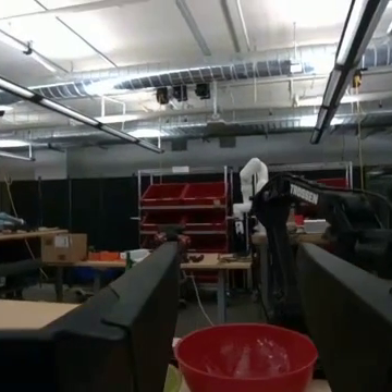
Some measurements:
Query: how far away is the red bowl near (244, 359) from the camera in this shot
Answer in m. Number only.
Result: 0.68
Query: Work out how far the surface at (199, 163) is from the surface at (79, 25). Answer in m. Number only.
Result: 2.50
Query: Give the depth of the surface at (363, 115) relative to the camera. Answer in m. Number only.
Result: 4.49
